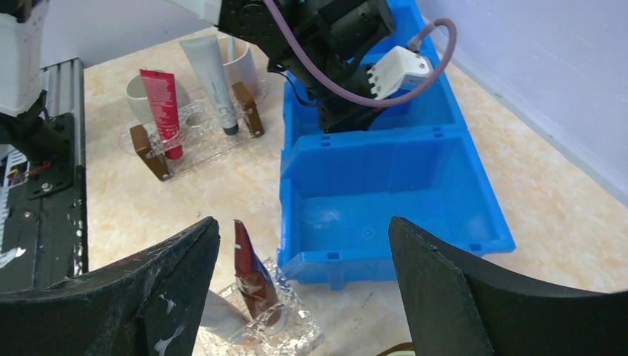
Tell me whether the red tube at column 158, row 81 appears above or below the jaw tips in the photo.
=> In the photo, the red tube at column 158, row 81 is above the jaw tips.
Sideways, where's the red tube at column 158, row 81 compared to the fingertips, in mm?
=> 207 mm left.
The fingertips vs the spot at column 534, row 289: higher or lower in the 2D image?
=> The fingertips are higher in the 2D image.
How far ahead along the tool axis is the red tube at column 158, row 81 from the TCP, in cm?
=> The red tube at column 158, row 81: 30.1 cm.
